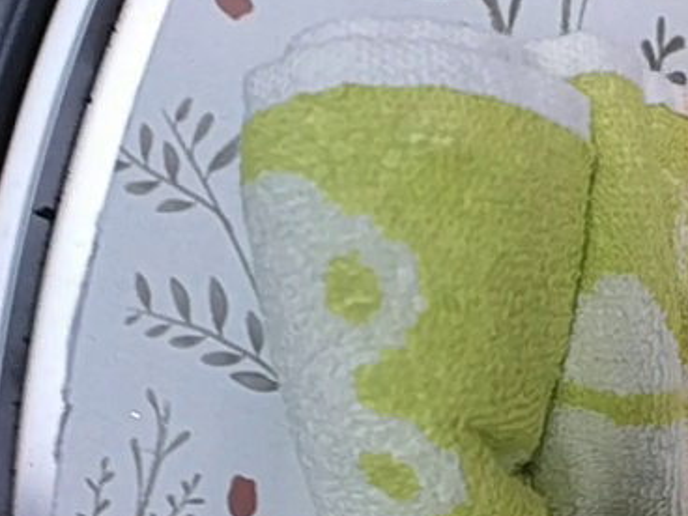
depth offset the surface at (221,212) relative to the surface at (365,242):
4cm
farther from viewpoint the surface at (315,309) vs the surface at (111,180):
the surface at (111,180)
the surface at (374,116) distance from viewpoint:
7cm
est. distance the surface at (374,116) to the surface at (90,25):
10cm
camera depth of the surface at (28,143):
13cm
